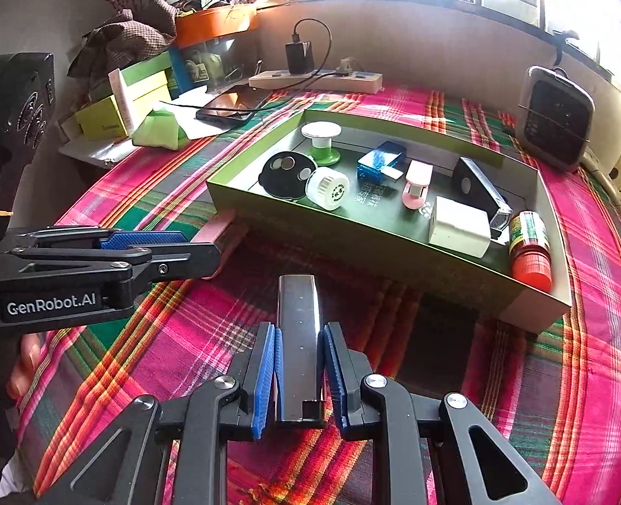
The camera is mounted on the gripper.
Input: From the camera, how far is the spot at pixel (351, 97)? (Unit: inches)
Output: Its depth is about 14.8 inches.
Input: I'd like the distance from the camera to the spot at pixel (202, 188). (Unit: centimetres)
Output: Its depth is about 23.3 centimetres.
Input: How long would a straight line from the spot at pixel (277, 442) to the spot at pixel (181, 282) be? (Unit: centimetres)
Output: ~11.7 centimetres
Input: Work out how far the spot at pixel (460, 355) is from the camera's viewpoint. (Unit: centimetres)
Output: Roughly 11.9 centimetres.
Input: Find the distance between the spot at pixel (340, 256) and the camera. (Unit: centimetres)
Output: 15.8 centimetres from the camera.
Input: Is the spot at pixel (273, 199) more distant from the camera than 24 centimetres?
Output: No
